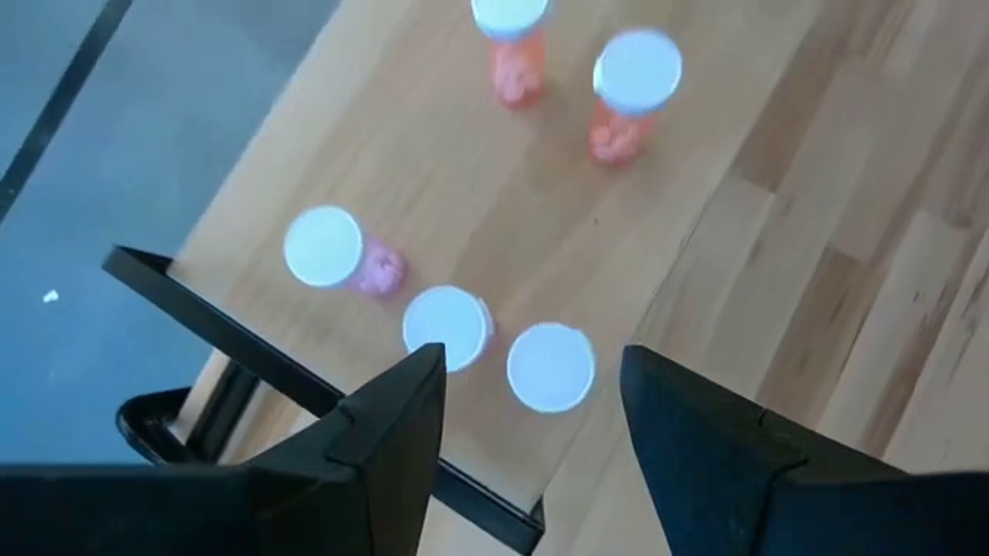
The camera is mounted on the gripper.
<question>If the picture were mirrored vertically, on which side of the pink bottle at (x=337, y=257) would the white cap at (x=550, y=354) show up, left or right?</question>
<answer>right</answer>
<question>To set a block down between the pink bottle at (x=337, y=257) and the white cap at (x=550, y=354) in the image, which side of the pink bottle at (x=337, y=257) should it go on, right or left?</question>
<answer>right</answer>
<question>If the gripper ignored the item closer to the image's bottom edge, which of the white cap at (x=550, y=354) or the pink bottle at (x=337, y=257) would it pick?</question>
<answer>the pink bottle</answer>
